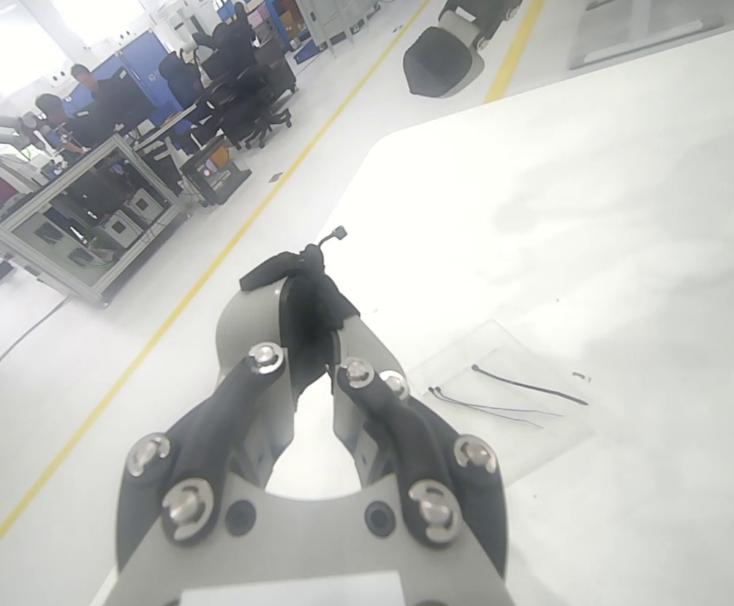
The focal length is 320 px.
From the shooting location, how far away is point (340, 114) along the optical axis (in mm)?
2992

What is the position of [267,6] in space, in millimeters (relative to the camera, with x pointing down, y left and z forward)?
(-4304, 1455, 4342)

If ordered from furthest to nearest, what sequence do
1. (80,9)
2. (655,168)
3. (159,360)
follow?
(80,9), (159,360), (655,168)

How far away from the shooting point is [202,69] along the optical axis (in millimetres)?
3201

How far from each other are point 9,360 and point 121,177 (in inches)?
82.44

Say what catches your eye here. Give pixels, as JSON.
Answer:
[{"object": "black zip tie", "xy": [333, 239]}]

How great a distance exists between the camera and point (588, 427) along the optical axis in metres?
0.271

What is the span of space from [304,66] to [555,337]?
20.424 ft

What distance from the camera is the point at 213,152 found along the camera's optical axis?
8.939 feet

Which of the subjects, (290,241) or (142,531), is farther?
(290,241)

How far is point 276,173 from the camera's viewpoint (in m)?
2.741

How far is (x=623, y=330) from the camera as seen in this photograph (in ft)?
0.996

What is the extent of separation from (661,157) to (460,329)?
11.14 inches

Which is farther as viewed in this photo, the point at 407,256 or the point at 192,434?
the point at 407,256

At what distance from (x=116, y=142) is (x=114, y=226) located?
0.707 m

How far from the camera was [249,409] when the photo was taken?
0.078 meters

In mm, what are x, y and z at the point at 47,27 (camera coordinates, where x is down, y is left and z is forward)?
(-3591, 4143, 3429)

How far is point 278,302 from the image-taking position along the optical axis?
0.107 meters
